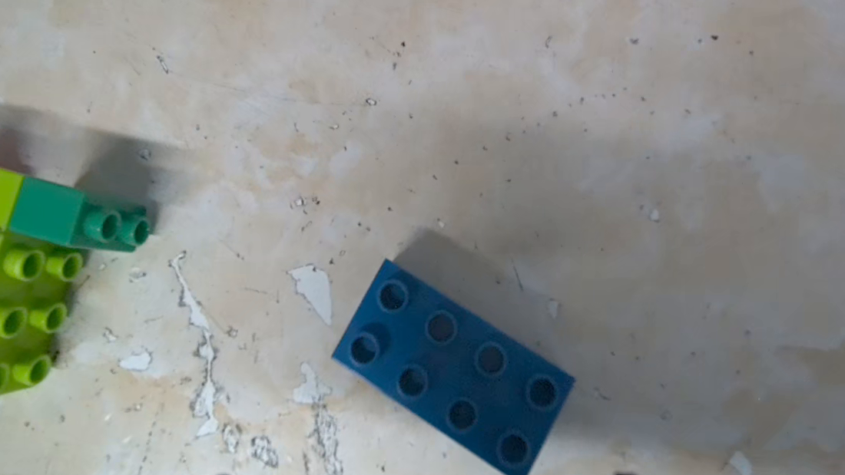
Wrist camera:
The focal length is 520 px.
For someone facing the lens head-on, which arm, left or right, could reach the lime brick at (x=14, y=282) without crossing their body?
A: left B: right
-> B
Turn the photo upside down with a half-turn. Is the lime brick at (x=14, y=282) then to the left or right of the blue brick at (x=419, y=345)?
A: left B: right
-> B
